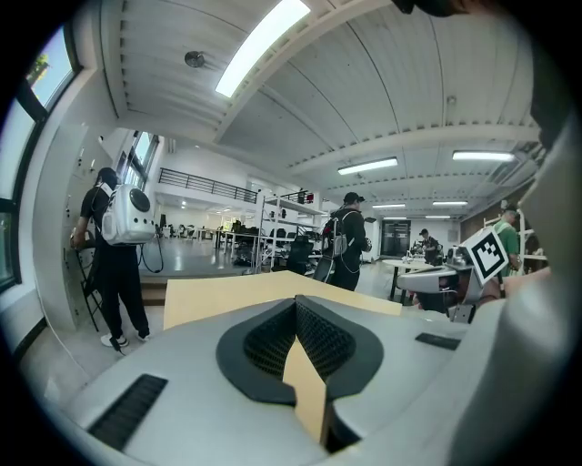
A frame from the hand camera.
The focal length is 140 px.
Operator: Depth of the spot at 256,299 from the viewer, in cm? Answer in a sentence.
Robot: The z-distance from the camera to the spot at 256,299 is 64.6 cm.
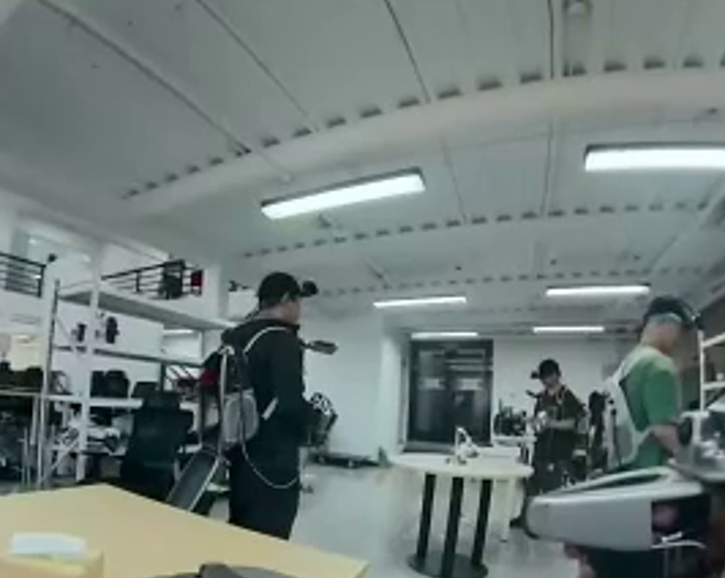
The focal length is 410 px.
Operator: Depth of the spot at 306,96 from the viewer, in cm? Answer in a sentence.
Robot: The z-distance from the camera to the spot at 306,96 is 238.2 cm.
